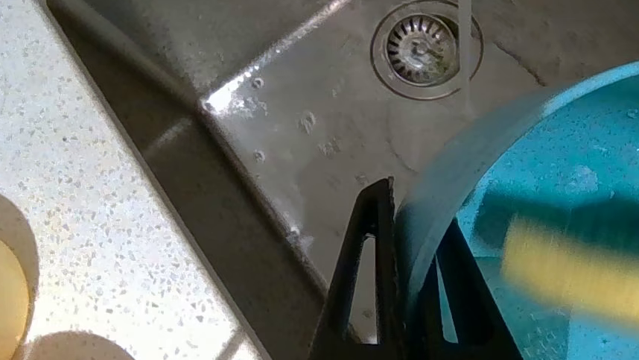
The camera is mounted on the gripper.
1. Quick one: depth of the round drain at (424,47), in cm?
Close to 48.3 cm.
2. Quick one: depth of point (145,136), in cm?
Close to 31.8 cm.
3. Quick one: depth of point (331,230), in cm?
Close to 44.9 cm.
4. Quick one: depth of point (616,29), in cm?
Close to 46.3 cm.
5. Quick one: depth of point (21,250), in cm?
Close to 28.2 cm.
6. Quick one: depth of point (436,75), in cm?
Close to 47.5 cm.
